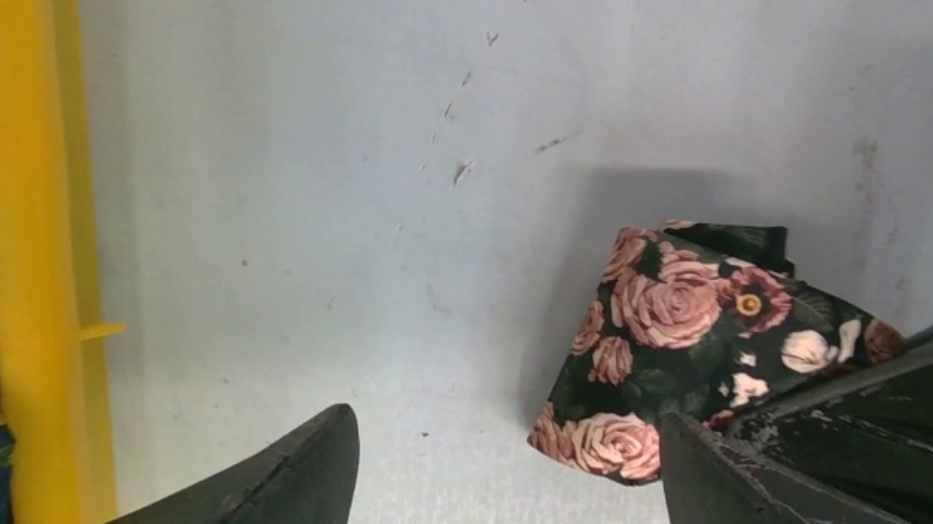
Query: Between the yellow tray at column 24, row 67 and the black rose-printed fabric necktie at column 712, row 334, which lies closer to the gripper fingers?
Result: black rose-printed fabric necktie
